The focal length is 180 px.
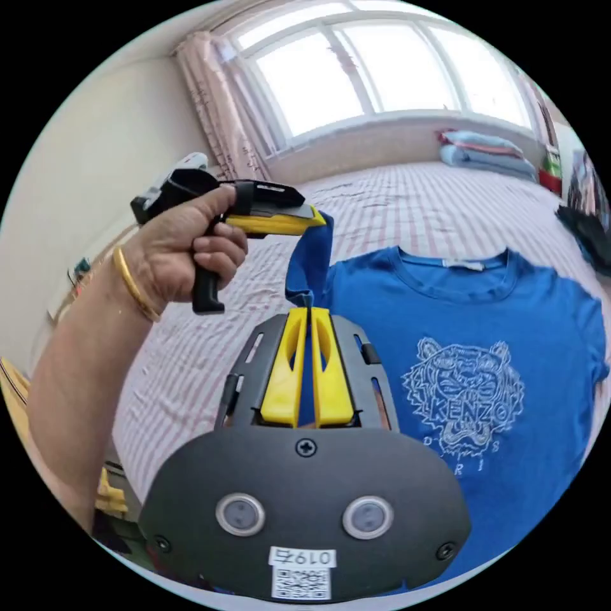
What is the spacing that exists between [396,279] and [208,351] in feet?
1.64

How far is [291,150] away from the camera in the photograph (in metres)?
1.61

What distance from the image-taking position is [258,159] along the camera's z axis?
175.8 centimetres

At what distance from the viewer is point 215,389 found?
341mm

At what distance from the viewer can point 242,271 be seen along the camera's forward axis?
2.272 ft

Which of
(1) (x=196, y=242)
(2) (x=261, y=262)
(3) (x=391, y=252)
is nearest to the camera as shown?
(1) (x=196, y=242)

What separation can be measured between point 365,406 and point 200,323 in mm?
623

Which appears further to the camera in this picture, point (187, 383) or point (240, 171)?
point (240, 171)

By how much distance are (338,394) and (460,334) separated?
10.41 inches

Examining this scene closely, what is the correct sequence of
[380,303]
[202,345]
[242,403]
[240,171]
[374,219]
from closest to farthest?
[242,403], [380,303], [202,345], [374,219], [240,171]

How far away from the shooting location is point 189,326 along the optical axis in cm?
56.0

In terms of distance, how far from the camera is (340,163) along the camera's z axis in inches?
62.71

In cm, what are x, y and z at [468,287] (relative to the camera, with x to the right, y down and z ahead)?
(30.3, -4.2, 25.5)

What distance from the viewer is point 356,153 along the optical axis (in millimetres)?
1444

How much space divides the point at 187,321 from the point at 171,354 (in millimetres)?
145

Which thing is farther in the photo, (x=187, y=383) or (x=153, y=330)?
(x=153, y=330)

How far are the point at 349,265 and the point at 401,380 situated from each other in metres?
0.30

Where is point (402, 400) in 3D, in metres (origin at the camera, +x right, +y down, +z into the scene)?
(0.121, 0.116, 0.191)

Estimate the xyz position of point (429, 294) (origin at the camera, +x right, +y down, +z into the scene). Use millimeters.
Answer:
(225, -27, 284)

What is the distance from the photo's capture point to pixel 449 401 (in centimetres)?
16.2

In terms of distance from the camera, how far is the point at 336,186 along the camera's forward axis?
3.853 ft

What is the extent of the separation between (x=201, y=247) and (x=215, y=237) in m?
0.02
